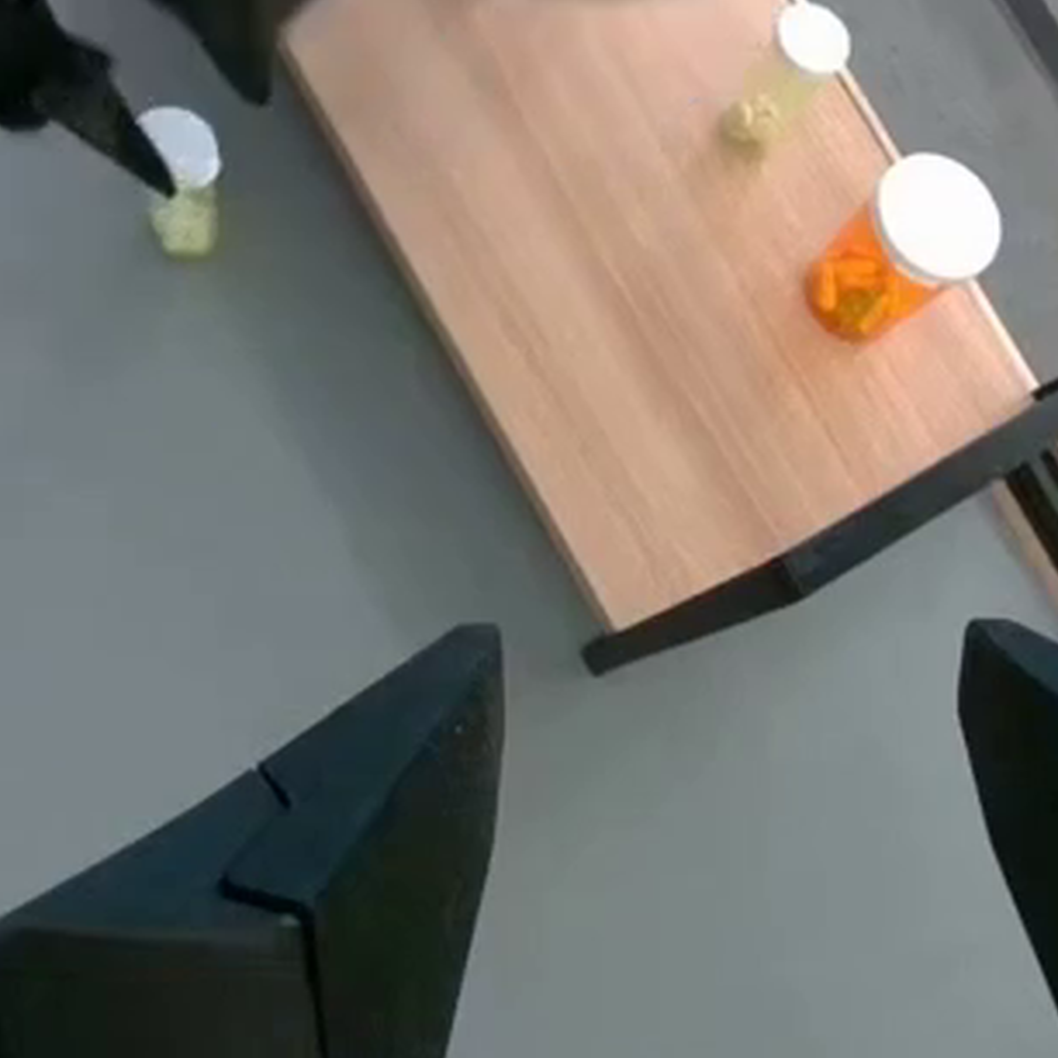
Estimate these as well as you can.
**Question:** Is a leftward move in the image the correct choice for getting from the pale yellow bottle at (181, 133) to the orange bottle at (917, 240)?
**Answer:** no

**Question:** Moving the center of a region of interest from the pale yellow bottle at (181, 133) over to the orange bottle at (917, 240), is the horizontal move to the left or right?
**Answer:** right

